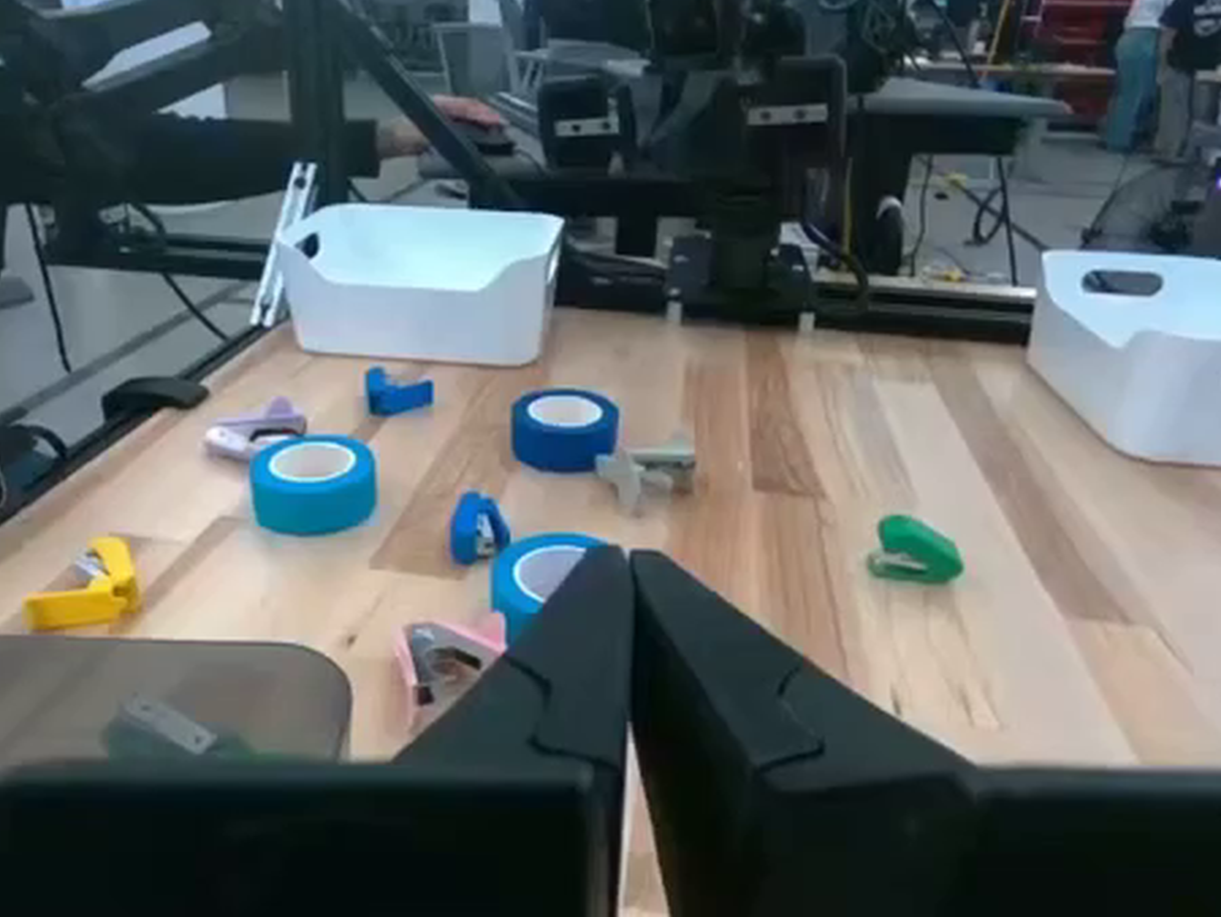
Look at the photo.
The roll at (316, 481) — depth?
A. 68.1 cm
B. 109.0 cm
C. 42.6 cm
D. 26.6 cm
C.
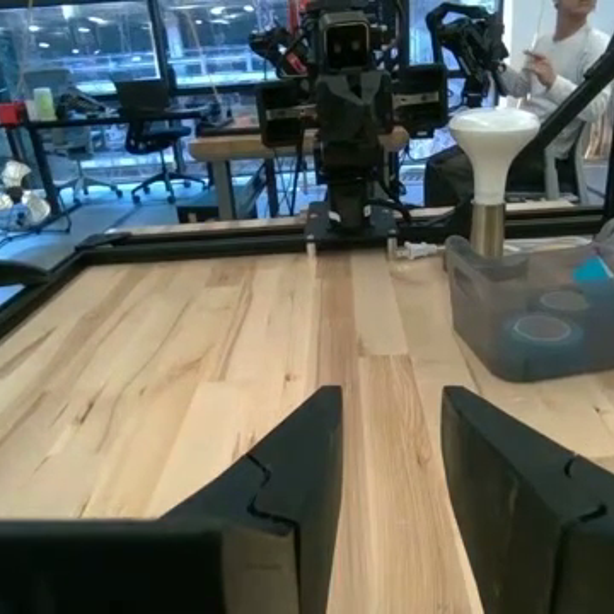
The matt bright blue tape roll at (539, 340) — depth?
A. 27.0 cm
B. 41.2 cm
B.
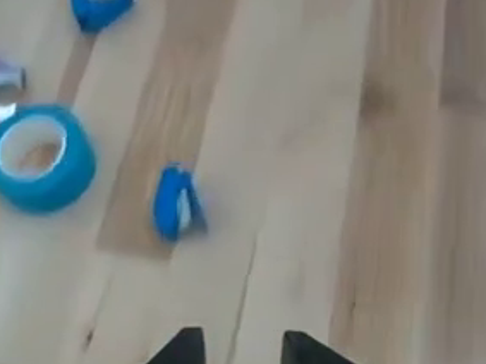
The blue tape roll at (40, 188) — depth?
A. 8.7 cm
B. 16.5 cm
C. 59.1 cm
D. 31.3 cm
D.
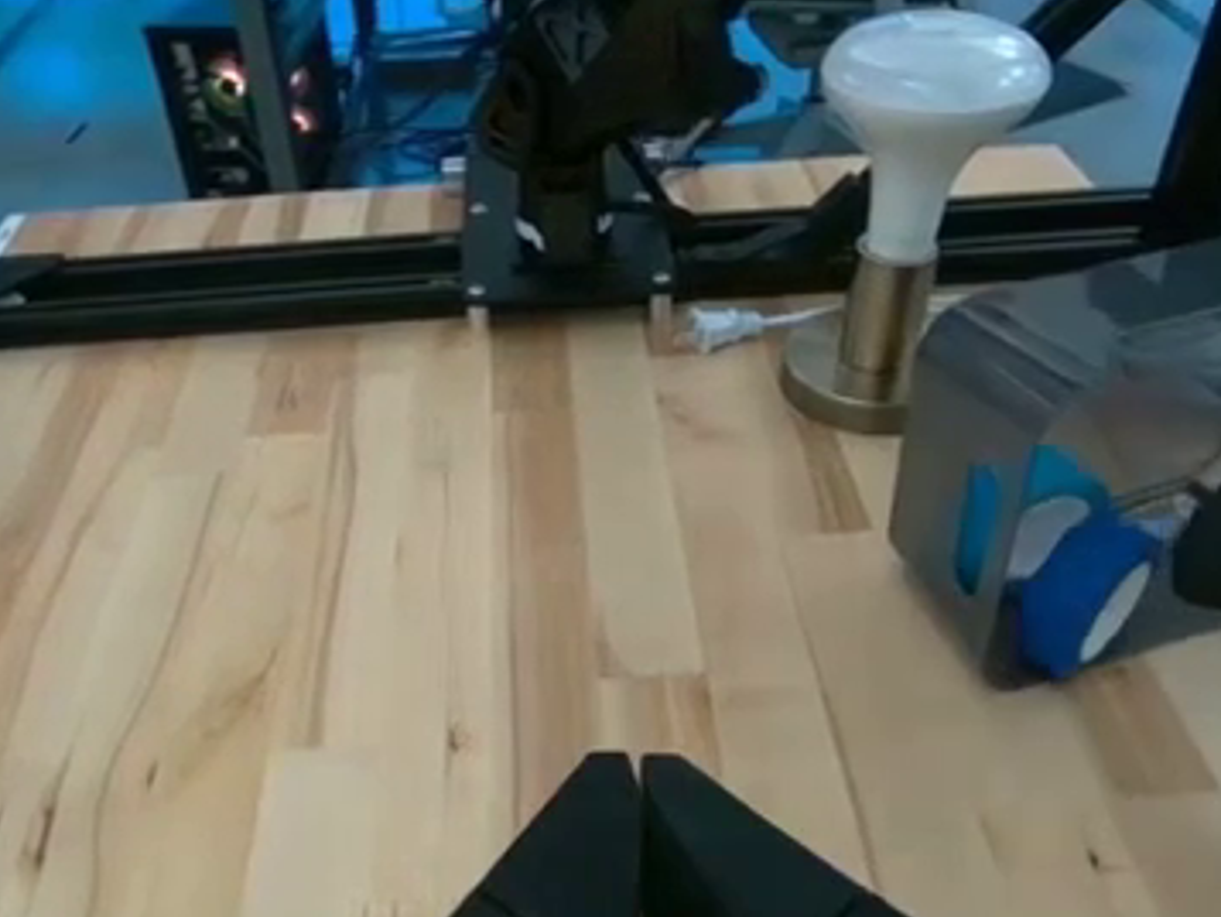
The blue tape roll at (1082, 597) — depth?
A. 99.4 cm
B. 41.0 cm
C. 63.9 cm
B.
